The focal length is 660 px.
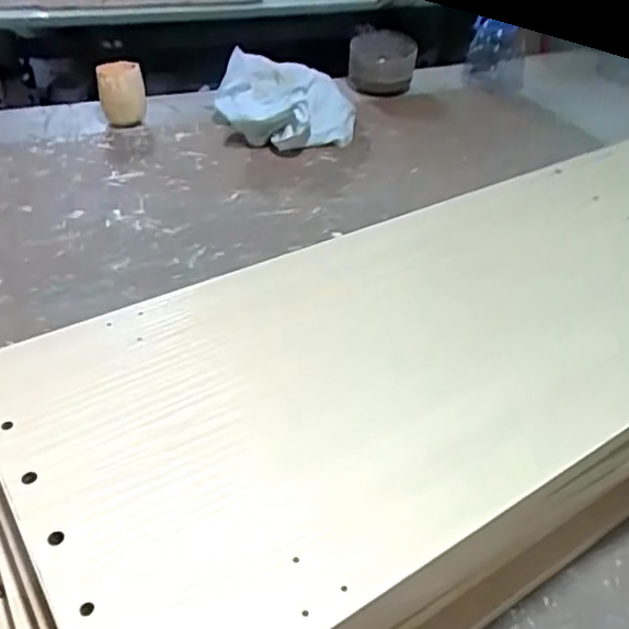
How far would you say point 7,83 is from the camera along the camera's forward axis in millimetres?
2269

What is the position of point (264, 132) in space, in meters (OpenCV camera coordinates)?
(-0.064, -0.235, 0.850)

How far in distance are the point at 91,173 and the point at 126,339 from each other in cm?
54.4

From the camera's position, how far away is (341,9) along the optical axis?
1.650 metres

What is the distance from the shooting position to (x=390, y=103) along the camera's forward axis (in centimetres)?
102.8

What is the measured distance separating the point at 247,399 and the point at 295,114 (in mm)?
601

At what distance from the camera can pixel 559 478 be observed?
0.288 m

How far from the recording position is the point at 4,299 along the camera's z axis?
59.7 centimetres

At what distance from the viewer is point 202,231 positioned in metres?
0.714

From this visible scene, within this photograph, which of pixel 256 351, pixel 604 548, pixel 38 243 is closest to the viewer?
pixel 256 351

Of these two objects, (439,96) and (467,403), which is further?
(439,96)

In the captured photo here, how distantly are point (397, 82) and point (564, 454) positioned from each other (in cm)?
86.4

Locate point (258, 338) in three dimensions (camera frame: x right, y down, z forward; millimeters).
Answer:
(-28, 12, 331)

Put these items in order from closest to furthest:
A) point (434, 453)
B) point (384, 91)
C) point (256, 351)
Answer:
point (434, 453) < point (256, 351) < point (384, 91)

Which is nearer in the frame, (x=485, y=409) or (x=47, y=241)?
(x=485, y=409)

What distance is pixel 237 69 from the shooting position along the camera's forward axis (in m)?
0.966

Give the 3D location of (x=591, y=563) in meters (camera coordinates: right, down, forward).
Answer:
(0.179, 0.161, 0.428)

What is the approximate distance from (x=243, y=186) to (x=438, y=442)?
1.857 feet

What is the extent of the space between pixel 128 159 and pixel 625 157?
0.573 metres

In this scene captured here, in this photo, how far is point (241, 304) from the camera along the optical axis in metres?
0.357

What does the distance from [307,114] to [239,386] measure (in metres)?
0.609

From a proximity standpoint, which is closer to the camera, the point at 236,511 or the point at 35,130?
the point at 236,511

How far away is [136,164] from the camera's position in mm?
824
